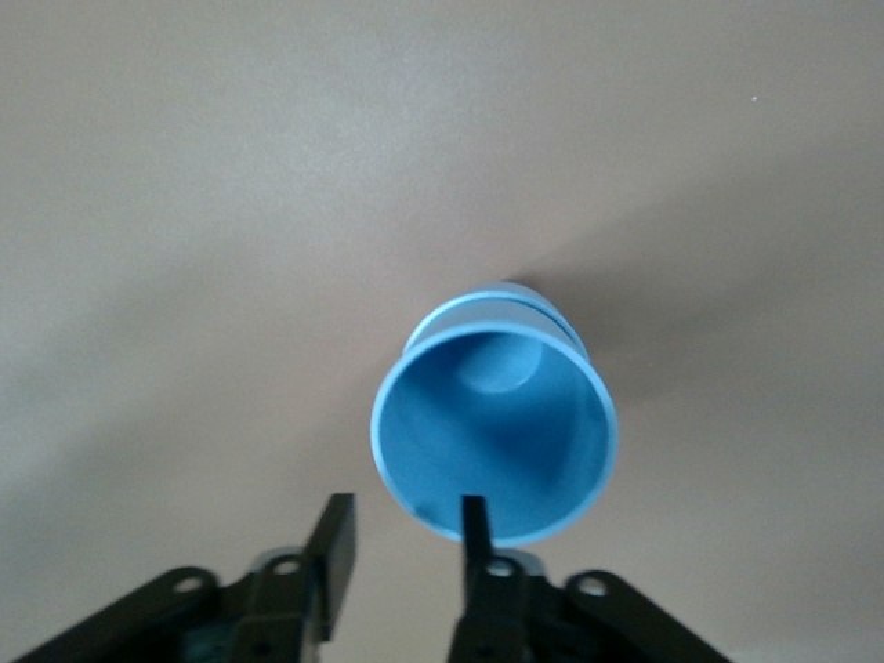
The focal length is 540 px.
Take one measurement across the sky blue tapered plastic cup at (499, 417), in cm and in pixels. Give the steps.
Physical size: about 8.0 cm
Edges: (384, 478), (592, 369)
Size in pixels = sqrt((592 - 384)^2 + (478 - 369)^2) = 235 px
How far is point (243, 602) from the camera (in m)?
0.113
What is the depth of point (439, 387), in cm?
29.3
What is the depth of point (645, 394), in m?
0.322
